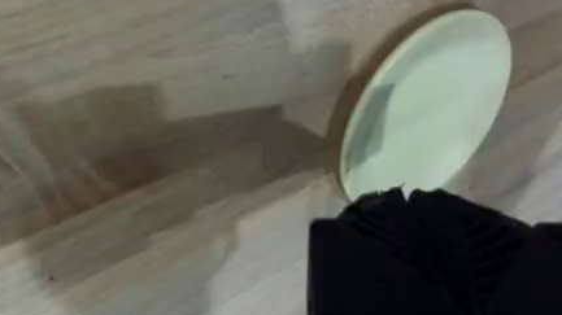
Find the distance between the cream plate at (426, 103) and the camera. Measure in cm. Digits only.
23.8
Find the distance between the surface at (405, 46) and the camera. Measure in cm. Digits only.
20.1
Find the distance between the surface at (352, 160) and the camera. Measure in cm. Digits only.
22.7
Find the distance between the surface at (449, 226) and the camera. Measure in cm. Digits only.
16.4
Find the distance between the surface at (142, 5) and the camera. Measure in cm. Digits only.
14.2
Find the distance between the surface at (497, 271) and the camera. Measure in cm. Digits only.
14.0
